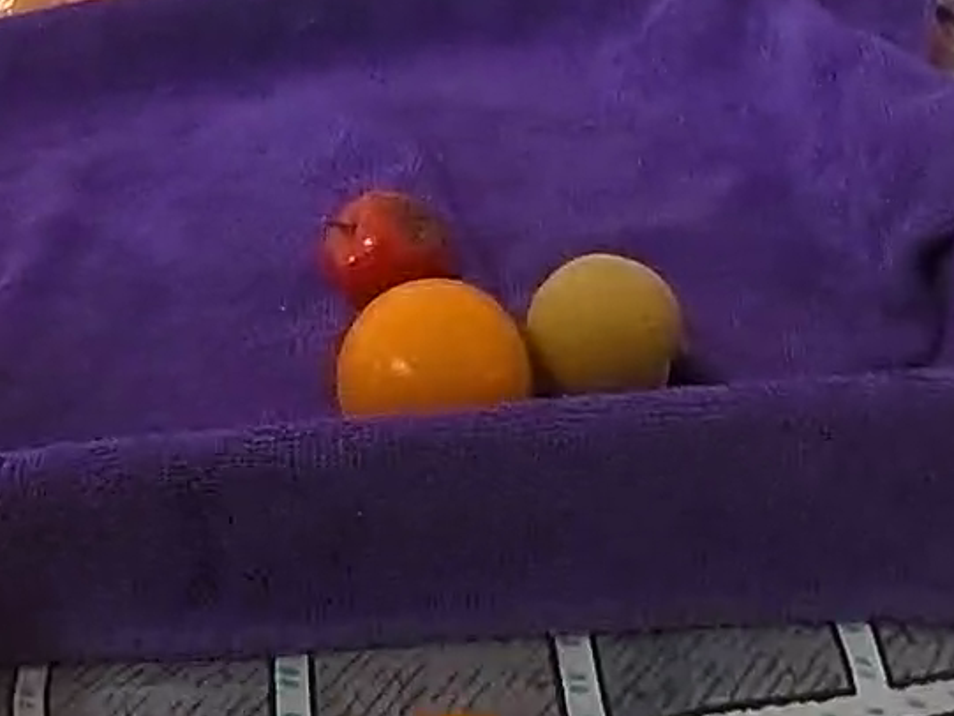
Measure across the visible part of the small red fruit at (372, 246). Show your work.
Real span ≈ 2.4 cm
Edge pixels: (321, 265), (441, 223)
Apparent span = sqrt((441 - 321)^2 + (265 - 223)^2) = 127 px
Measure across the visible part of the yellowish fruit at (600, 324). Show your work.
Real span ≈ 2.6 cm
Edge pixels: (522, 324), (683, 324)
Apparent span = 683 - 522 = 161 px
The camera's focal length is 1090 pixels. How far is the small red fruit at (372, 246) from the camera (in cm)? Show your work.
Distance = focal length * real span / apparent span = 1090 * 2.4 / 127 = 20.6 cm
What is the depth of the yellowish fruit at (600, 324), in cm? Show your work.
Distance = focal length * real span / apparent span = 1090 * 2.6 / 161 = 17.6 cm
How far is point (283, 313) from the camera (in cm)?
21.5
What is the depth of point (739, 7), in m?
0.266
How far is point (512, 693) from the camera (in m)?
0.156
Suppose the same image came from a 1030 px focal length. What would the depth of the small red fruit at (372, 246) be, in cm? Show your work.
Distance = focal length * real span / apparent span = 1030 * 2.4 / 127 = 19.5 cm
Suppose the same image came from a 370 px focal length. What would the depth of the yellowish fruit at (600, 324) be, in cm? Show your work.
Distance = focal length * real span / apparent span = 370 * 2.6 / 161 = 6.0 cm
